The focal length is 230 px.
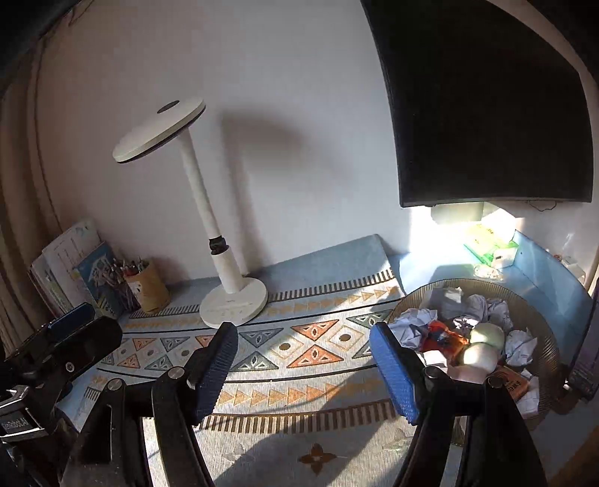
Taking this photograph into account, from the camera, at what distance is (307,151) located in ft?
1.368

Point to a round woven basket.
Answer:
(550, 348)

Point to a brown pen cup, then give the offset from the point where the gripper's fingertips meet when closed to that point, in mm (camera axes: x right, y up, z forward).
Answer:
(148,286), offset (-376, -15, 344)

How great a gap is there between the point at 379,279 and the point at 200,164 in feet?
1.471

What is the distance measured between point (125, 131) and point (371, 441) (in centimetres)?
74.1

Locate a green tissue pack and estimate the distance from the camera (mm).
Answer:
(486, 247), 398 mm

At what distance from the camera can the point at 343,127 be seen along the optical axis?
389 mm

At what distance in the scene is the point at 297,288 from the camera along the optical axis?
0.493 metres

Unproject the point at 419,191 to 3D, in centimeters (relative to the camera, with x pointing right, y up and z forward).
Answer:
(20.6, 12.9, 35.2)

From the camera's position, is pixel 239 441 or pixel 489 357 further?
pixel 239 441

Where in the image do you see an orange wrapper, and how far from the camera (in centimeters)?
(443, 337), 22.2 centimeters

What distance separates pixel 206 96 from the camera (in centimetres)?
34.7

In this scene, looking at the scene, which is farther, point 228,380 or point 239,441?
point 228,380

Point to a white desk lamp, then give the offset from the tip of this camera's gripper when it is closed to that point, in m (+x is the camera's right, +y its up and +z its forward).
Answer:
(234,299), offset (-0.144, -0.036, 0.343)

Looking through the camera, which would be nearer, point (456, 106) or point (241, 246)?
point (456, 106)

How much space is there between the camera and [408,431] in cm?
20.1

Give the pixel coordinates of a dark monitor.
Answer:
(486, 112)

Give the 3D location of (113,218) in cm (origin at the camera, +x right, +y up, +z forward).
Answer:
(-52.7, 13.1, 47.5)

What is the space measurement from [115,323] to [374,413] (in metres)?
0.283

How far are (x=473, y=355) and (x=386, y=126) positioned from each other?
427 mm

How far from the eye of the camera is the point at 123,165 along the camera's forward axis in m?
0.405

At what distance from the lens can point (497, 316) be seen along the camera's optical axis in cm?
25.2

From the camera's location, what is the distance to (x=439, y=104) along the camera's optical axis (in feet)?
0.874
